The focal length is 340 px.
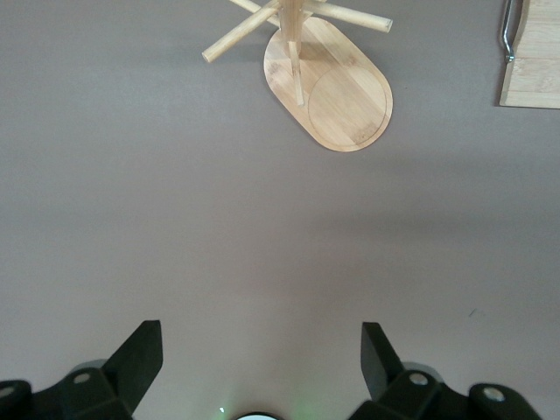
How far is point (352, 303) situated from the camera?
0.613 meters

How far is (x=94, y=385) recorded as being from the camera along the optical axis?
0.101 m

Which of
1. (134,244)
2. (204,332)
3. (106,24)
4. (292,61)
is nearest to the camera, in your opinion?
(292,61)

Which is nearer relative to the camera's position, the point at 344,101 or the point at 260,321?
the point at 344,101

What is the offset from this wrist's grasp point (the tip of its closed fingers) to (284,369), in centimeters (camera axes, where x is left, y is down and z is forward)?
(-1.4, 24.0, 49.1)

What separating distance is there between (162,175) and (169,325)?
28.4cm

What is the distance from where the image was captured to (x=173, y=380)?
0.669 metres

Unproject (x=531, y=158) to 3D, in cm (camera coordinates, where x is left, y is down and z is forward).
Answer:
(-39.9, -8.8, 53.8)

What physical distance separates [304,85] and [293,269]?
305 mm

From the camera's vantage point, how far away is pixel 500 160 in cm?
54.1

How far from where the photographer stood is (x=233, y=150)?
1.799 feet

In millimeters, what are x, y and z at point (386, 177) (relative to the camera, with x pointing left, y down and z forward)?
(-169, -60, 553)

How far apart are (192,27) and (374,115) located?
0.305m

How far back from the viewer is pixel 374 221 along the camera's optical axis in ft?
1.878

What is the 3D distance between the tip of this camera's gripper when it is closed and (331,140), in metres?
0.415

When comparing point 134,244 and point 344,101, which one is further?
point 134,244

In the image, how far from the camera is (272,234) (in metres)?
0.583

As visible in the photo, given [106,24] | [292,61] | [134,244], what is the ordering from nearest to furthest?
[292,61] < [106,24] < [134,244]

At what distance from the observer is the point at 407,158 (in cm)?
54.4

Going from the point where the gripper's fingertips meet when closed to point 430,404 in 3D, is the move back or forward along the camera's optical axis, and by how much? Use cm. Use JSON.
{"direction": "back", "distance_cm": 7.0}

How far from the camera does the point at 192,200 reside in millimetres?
572

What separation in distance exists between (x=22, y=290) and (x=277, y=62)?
616 millimetres

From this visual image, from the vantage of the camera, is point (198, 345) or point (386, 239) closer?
point (386, 239)

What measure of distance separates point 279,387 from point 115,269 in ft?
1.264

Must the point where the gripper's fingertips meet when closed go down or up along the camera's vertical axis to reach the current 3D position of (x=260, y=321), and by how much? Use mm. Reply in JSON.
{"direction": "down", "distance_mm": 138}

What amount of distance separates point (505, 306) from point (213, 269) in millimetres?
530

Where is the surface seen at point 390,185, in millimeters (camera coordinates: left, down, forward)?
(-177, -47, 555)
